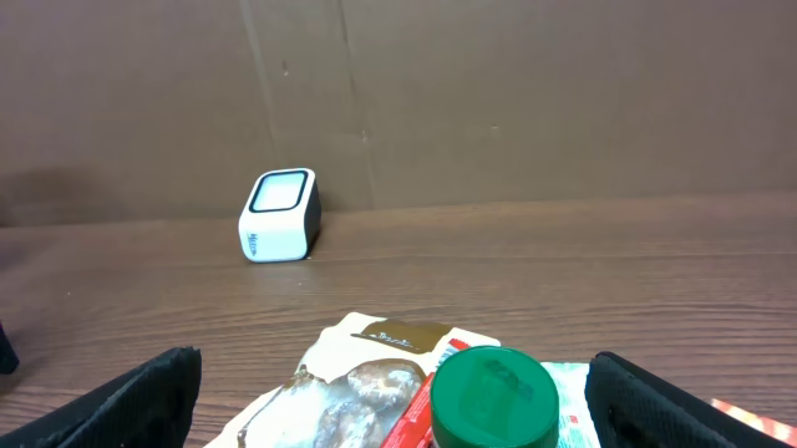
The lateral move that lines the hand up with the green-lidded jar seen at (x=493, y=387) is 5.1 centimetres right.
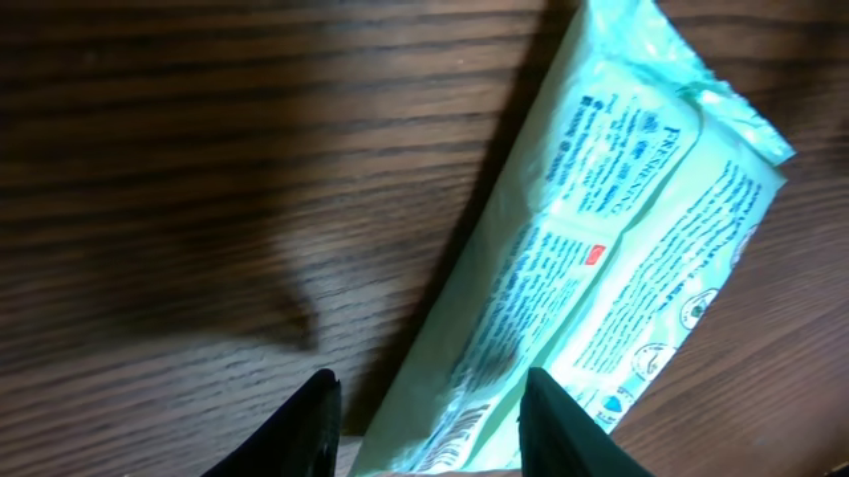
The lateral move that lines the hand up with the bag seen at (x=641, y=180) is 4.4 centimetres right.
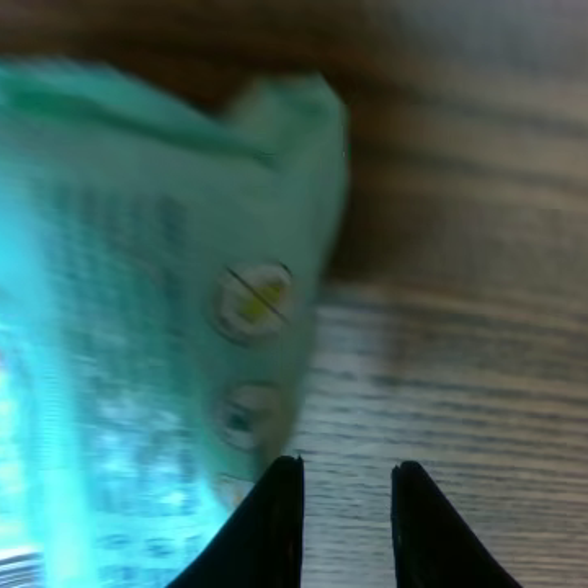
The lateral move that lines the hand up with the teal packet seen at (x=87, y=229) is 3.3 centimetres left.
